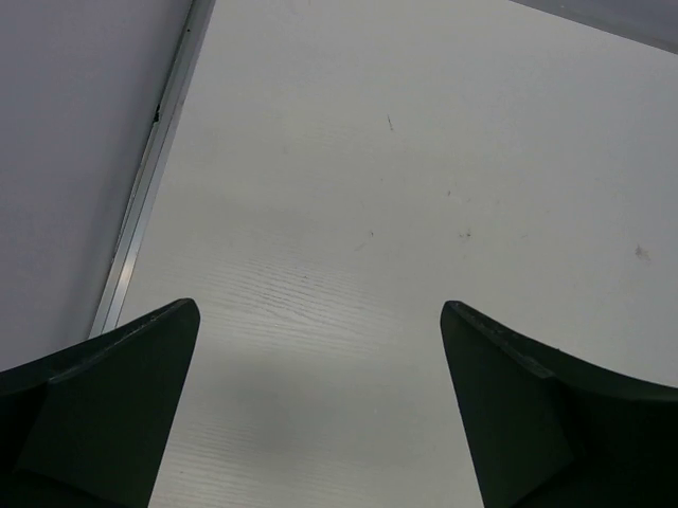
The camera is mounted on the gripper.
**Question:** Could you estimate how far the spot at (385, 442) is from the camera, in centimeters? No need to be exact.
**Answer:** Estimated at 35 centimeters.

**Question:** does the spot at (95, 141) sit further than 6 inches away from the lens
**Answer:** yes

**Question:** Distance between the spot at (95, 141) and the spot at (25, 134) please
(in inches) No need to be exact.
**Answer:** Approximately 3 inches.

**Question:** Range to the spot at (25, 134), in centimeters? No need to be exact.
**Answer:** About 22 centimeters from the camera.

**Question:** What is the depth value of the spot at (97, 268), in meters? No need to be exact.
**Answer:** That's 0.33 meters.

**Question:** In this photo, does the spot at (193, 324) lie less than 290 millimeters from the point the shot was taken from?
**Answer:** yes

